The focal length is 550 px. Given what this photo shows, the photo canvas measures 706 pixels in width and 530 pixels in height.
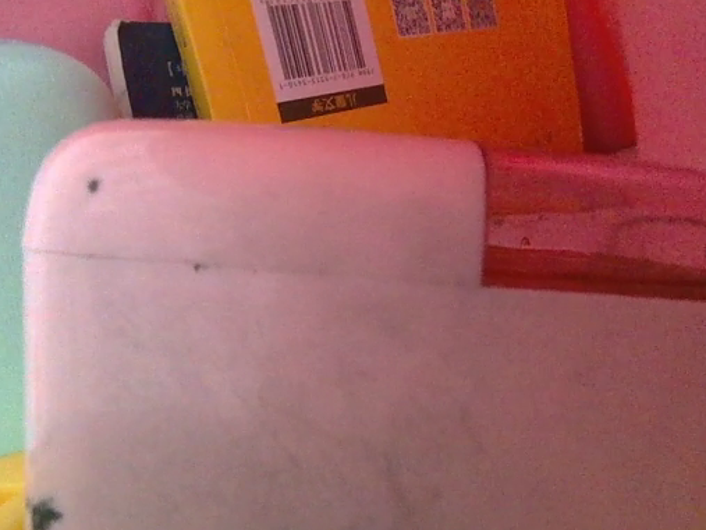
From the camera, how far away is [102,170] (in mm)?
54

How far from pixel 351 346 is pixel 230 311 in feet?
0.041

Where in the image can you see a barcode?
(323,38)

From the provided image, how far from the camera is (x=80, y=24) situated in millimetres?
170

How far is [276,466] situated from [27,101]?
0.274 ft

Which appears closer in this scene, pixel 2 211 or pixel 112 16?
pixel 2 211

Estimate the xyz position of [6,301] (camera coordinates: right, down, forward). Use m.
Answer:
(-0.061, 0.006, 0.097)

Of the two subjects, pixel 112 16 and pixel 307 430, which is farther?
pixel 112 16

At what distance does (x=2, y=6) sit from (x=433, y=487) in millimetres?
181

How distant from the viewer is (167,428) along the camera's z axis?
5.7cm

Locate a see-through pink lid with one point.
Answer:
[616,229]

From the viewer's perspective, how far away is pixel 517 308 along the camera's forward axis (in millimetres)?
53

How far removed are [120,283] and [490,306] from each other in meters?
0.037

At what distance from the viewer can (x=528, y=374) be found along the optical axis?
0.054m

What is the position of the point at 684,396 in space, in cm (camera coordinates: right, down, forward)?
(3.4, 1.3, 5.5)

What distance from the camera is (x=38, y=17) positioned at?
16.5 centimetres

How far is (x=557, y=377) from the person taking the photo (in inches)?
2.13

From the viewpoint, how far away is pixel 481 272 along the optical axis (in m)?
0.053

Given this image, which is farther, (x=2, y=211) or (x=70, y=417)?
(x=2, y=211)
